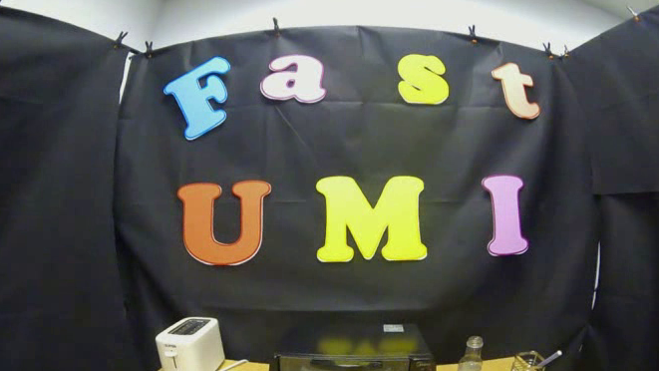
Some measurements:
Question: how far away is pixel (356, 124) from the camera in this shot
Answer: About 0.990 m.

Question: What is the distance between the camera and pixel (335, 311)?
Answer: About 0.861 m.

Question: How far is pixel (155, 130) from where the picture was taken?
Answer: About 0.966 m.

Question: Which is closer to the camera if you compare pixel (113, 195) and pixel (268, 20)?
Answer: Pixel (113, 195).

